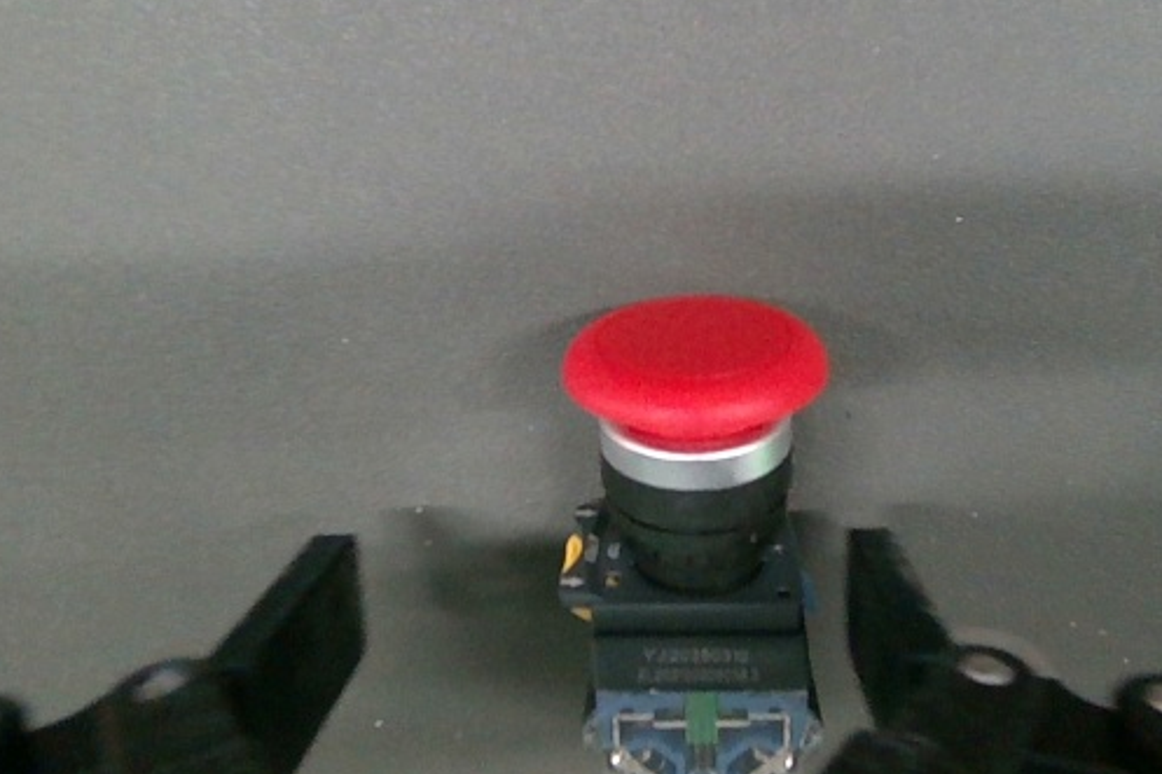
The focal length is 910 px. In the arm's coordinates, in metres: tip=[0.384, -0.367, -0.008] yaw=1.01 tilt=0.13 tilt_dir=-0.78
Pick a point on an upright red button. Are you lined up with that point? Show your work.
Upright red button: at (690, 459)
Spot straight below the gripper: (607, 598)
Offset right in the image ≈ 0.016 m
Offset up in the image ≈ 0.042 m
Image right, in the arm's axes = (cos(yaw), sin(yaw)) = (cos(1.01), sin(1.01)) = (0.532, 0.847)
Image up, in the arm's axes = (-sin(yaw), cos(yaw)) = (-0.847, 0.532)
Move = offset right × image right + offset up × image up = 0.016 × (0.532, 0.847) + 0.042 × (-0.847, 0.532) = (-0.027, 0.036) m
Goal = tip + move = (0.384, -0.367) + (-0.027, 0.036) = (0.357, -0.331) m
Distance to move = √((-0.027)² + 0.036²) = 0.045 m
Lined up (within 0.02 m)? 0.045 ≥ 0.02, so no
